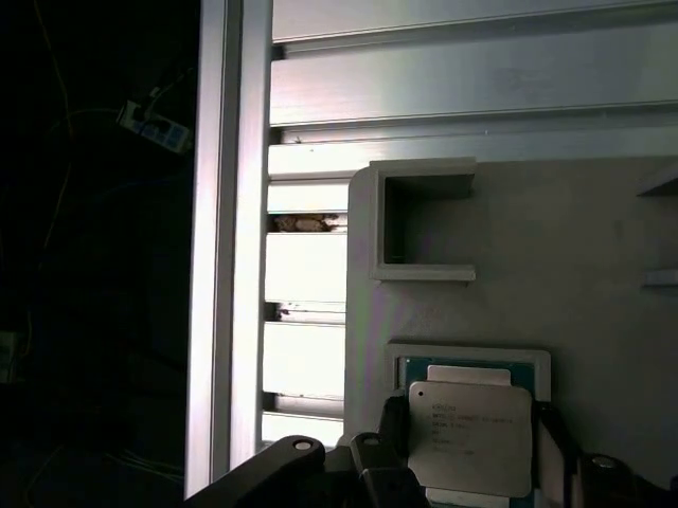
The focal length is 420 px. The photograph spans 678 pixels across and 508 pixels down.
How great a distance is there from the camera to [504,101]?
16.9cm

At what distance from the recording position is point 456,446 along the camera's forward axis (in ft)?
0.498

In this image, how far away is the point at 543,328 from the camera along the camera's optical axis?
156mm

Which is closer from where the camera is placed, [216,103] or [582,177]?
[582,177]

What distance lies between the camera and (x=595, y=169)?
0.155 meters

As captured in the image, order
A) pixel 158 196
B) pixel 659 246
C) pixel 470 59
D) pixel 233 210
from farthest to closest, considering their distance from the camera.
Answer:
pixel 158 196 > pixel 233 210 > pixel 470 59 > pixel 659 246

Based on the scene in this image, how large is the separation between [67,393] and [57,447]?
152 millimetres

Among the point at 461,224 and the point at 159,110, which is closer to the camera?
the point at 461,224

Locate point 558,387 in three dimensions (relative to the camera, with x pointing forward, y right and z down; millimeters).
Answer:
(154, 82, 47)

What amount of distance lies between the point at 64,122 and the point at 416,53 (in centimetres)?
132.4

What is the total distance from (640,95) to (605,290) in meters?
0.076

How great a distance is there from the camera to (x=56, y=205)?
3.843 ft

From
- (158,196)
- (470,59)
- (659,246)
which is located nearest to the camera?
(659,246)

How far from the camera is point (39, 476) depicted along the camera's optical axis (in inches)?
45.31

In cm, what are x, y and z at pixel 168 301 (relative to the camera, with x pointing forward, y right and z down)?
(107.1, -43.0, 10.0)

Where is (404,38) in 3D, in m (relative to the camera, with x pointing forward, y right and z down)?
(0.181, 0.029, -0.097)

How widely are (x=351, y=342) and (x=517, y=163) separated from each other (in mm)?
96

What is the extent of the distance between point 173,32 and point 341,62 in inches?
45.54

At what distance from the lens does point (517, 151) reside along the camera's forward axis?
16.8cm

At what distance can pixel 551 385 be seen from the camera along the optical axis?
15.4cm

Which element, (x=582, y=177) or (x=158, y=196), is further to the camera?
(x=158, y=196)

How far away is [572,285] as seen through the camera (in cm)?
15.4

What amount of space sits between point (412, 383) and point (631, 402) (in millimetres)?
78
